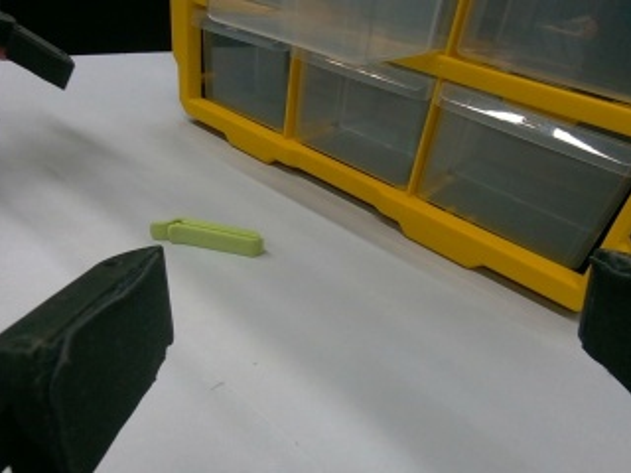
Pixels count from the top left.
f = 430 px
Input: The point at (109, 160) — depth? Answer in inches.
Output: ~13.5 inches.
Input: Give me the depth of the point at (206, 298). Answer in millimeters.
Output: ~228 millimeters.
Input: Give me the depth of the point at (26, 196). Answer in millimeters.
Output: ~286 millimeters.
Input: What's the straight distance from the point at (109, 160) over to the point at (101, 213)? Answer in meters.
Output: ~0.081 meters.
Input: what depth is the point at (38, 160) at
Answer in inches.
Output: ~12.9 inches.
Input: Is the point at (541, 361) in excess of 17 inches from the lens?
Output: No.
